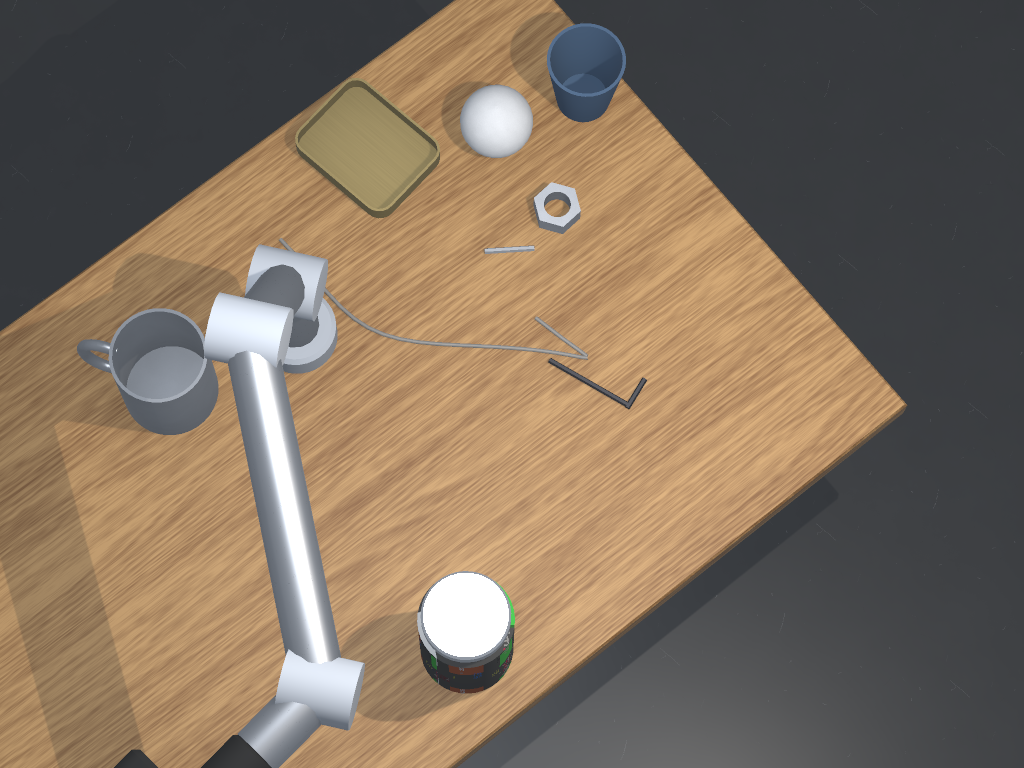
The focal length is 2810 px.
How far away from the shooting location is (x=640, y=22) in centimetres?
338.8

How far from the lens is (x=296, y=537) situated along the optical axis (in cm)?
219.5

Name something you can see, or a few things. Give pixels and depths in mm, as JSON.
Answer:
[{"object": "cup", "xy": [585, 70], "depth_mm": 2602}, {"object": "hex key", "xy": [600, 388], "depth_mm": 2520}]

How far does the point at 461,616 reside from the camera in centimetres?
231.7

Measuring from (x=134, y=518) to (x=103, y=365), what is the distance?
0.139 meters

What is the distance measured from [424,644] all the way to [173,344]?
1.288 ft

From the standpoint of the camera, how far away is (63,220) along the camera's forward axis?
330.9 cm

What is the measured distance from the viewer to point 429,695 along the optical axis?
2.444m

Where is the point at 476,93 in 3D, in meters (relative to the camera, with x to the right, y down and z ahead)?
(-0.032, -0.264, 2.547)

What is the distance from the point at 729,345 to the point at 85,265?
40.69 inches

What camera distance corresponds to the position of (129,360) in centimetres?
249.9

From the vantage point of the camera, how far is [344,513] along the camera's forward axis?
2490 mm

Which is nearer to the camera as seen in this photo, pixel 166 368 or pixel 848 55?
pixel 166 368

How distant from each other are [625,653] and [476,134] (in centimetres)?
84.0

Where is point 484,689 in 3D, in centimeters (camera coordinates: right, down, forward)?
(-2.4, 26.5, 243.6)

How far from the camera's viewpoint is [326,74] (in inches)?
132.49

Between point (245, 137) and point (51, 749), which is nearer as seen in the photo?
point (51, 749)

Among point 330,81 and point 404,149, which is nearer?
point 404,149
